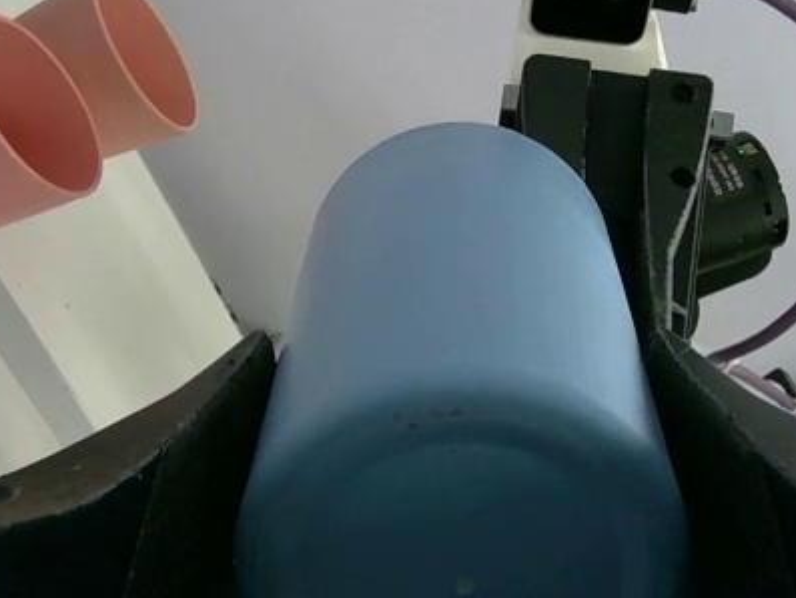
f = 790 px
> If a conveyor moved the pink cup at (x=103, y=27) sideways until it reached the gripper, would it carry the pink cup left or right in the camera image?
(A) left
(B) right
B
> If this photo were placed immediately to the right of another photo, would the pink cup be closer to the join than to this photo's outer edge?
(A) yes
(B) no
A
